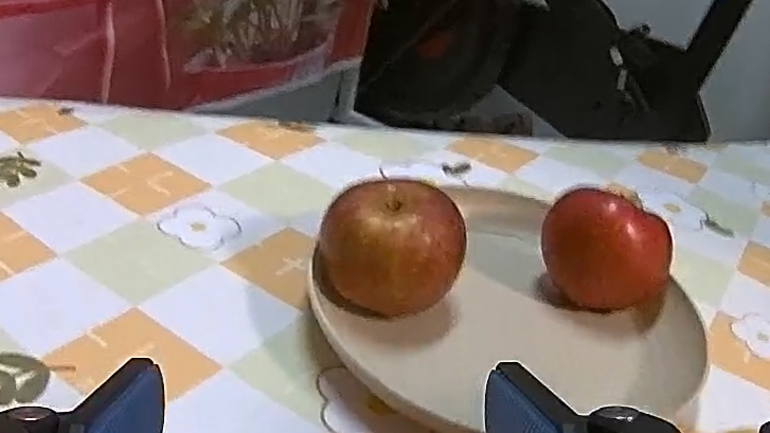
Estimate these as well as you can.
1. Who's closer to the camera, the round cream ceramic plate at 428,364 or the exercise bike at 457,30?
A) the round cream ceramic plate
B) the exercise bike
A
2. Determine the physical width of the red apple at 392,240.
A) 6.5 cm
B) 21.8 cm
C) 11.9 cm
A
